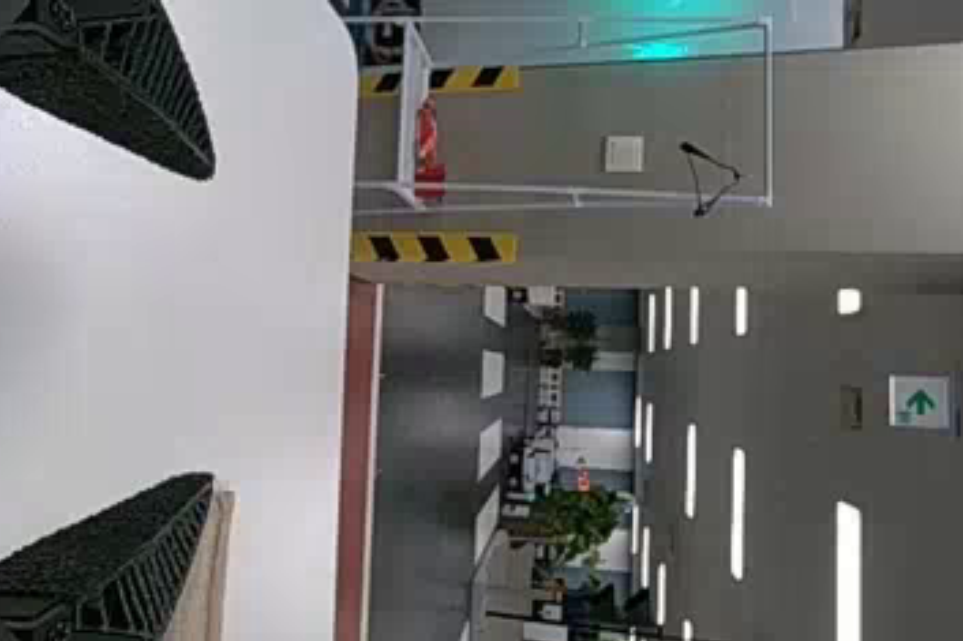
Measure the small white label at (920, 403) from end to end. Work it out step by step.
True size ≈ 21.8 cm
Edge pixels: (920, 377), (920, 426)
Size in the image = 426 - 377 = 49 px
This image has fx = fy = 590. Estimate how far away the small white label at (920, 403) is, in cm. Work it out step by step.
Depth = focal length * true size / size in the image = 590 * 21.8 / 49 = 262.5 cm
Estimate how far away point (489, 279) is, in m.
2.624
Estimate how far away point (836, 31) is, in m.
1.968
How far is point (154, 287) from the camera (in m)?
0.304
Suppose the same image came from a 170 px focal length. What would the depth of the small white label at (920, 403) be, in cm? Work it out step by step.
Depth = focal length * true size / size in the image = 170 * 21.8 / 49 = 75.6 cm
